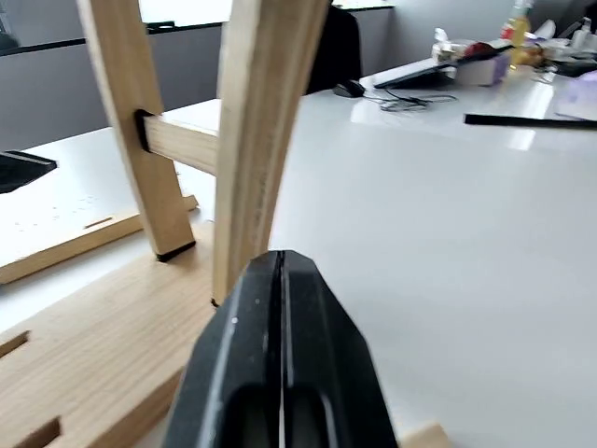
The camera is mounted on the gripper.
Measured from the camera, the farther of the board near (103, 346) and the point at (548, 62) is the point at (548, 62).
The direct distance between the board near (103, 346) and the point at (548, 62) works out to 1.348m.
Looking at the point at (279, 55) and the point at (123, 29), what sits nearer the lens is the point at (279, 55).
